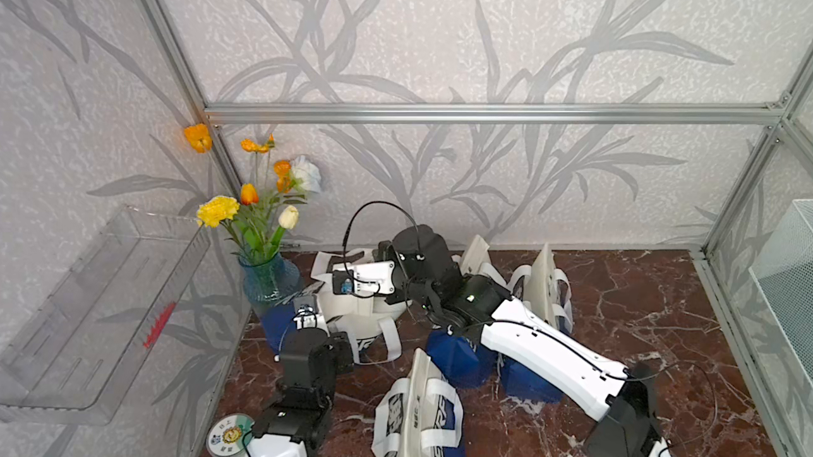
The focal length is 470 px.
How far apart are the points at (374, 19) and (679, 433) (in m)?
0.97
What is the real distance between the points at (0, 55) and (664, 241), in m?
1.32
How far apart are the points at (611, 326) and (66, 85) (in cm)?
106.1
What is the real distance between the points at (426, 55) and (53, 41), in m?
0.56
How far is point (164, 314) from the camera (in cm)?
70.2
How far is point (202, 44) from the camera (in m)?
0.87
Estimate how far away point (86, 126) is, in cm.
69.6
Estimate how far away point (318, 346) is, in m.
0.62
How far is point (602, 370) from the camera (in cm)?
55.8
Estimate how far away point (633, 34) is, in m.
0.87
